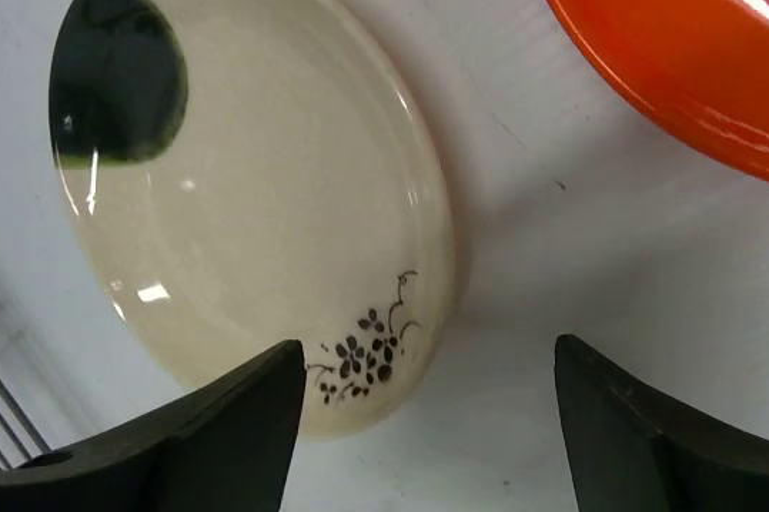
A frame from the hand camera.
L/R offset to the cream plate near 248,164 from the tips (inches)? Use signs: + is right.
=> -2.3
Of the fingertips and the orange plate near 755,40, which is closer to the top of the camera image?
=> the orange plate near 755,40
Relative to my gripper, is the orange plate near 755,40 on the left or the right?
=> right
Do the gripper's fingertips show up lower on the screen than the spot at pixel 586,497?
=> no
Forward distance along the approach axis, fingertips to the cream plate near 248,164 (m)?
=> 0.060
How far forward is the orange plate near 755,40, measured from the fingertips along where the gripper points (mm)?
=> 18
